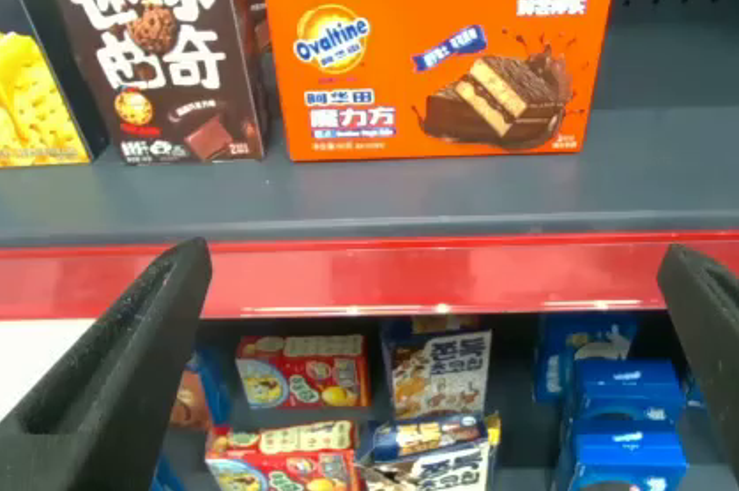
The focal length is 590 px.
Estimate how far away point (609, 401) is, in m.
0.555
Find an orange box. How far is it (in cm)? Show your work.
Location: (437, 57)
Edge pixels: (276, 64), (596, 64)
Span in pixels = 596 - 276 = 320 px
Real span: about 17.3 cm
Distance = focal length * real span / span in pixels = 590 * 17.3 / 320 = 31.9 cm
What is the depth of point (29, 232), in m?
0.315
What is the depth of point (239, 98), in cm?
32.9
